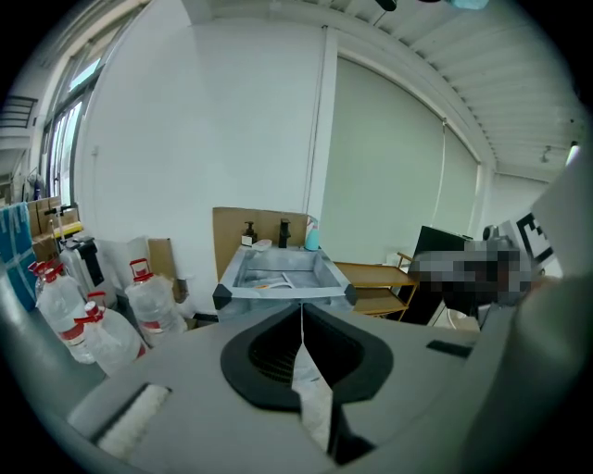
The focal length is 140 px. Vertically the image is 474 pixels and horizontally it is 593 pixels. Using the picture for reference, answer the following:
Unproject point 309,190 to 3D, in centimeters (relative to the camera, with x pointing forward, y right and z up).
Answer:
(86.2, 6.9, 29.3)

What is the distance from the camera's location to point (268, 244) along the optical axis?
2.559ft

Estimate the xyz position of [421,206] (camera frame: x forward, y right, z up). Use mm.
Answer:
(1356, 1489, 356)

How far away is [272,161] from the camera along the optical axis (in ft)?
2.559

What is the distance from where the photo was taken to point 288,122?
72.5 centimetres

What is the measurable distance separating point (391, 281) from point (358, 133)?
1.221 meters

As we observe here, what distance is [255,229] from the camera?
851mm

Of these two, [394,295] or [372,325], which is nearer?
[372,325]

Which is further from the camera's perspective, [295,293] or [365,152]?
[365,152]

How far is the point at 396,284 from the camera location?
0.788 meters

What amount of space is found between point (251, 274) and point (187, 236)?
52.9cm

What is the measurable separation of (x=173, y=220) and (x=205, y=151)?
0.493 m

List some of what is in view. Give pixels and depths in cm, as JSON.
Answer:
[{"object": "squeegee", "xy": [274, 283], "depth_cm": 68.2}]

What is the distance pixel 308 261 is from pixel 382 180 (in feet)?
3.496

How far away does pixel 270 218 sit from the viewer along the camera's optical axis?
2.789 feet

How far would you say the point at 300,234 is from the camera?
2.988 feet

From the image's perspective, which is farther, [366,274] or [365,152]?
[365,152]

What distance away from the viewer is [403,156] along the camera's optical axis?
113.5 cm
